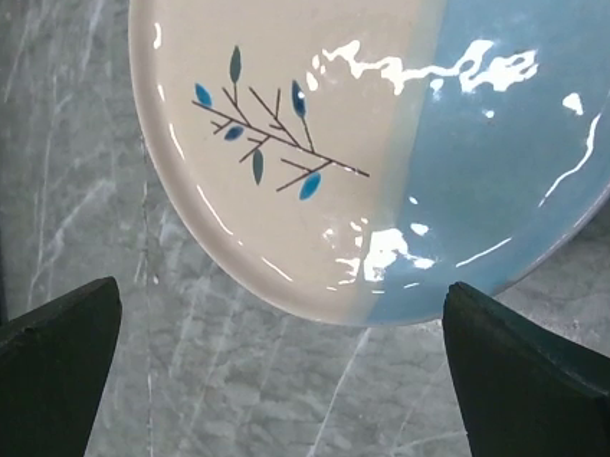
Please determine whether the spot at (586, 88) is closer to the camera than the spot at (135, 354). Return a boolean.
True

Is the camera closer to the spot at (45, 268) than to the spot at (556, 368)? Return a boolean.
False

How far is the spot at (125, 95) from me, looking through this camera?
About 34.3cm

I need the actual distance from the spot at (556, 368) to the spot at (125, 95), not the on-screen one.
About 31.3cm

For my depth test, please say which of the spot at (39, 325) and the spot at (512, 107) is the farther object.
The spot at (512, 107)

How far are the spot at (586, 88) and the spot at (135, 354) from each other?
About 31.6cm

